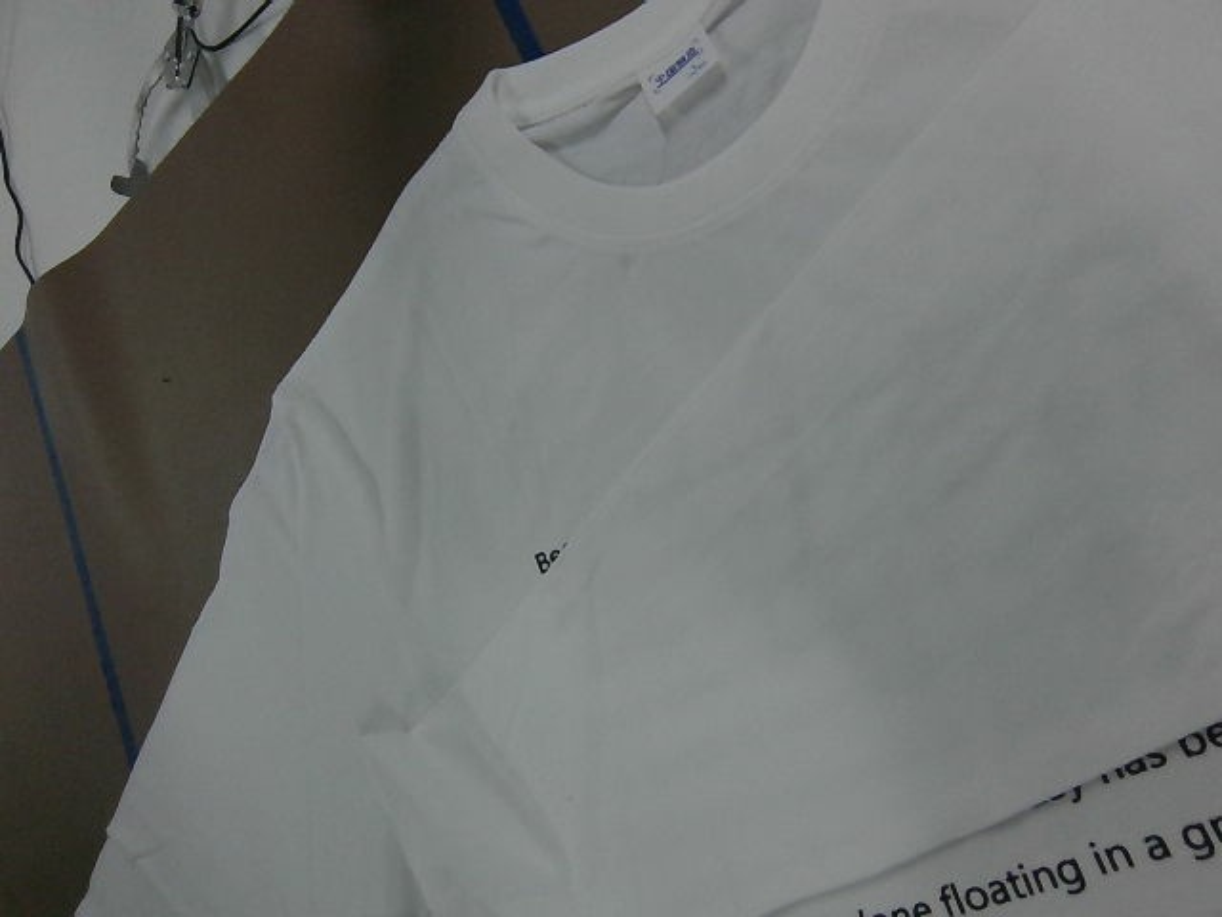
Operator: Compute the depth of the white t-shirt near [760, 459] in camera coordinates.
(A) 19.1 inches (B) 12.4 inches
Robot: (B) 12.4 inches
